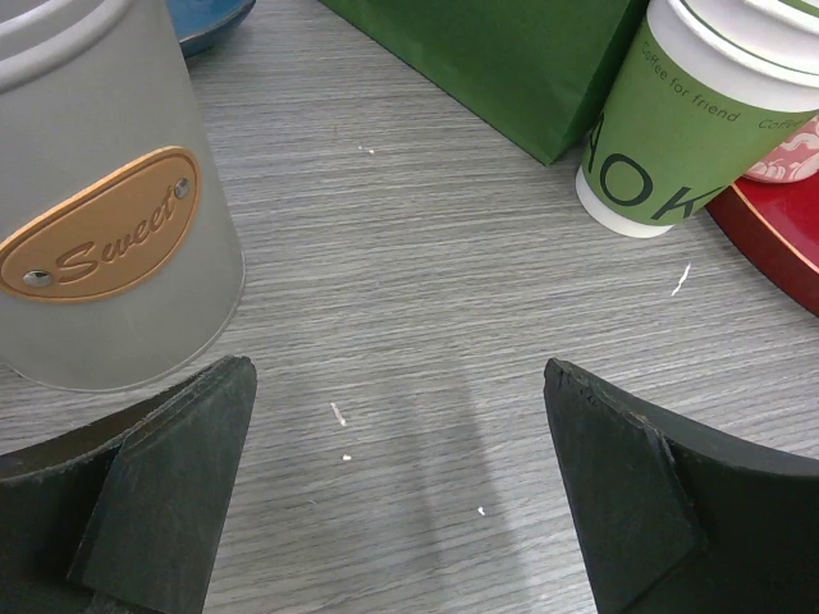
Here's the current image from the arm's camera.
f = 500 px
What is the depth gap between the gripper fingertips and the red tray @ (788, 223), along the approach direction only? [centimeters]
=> 13.2 centimeters
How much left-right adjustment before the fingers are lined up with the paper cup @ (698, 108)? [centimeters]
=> 11.4 centimeters to the right
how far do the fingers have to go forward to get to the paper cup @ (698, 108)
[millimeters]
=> 98 millimeters
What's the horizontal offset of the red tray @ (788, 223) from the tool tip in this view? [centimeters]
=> 21.6 centimeters to the right
